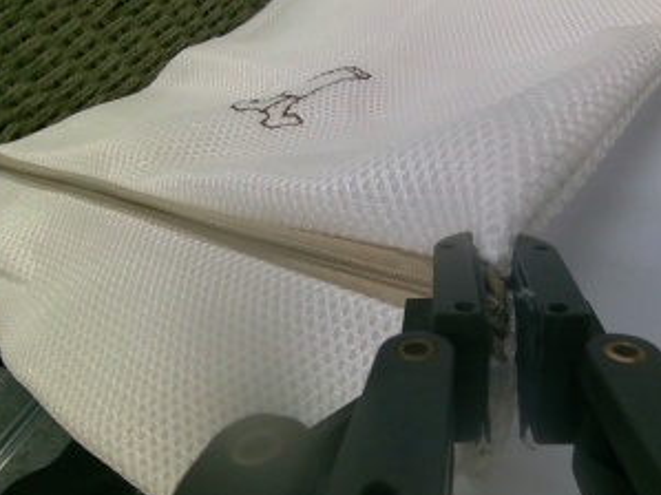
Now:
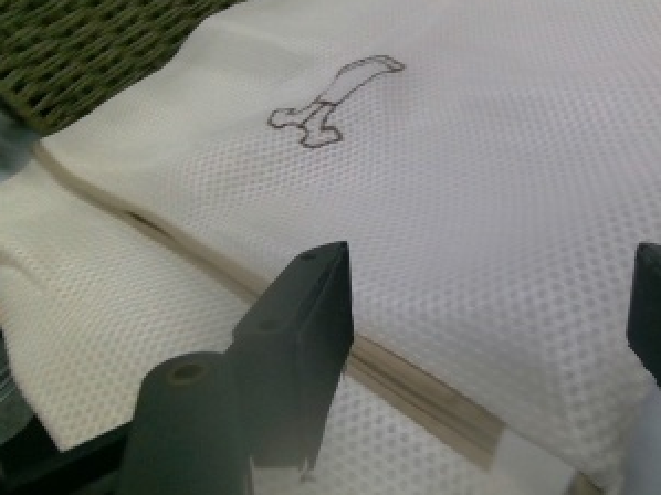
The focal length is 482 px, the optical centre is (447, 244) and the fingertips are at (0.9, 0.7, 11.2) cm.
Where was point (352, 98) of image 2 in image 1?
[317, 94]
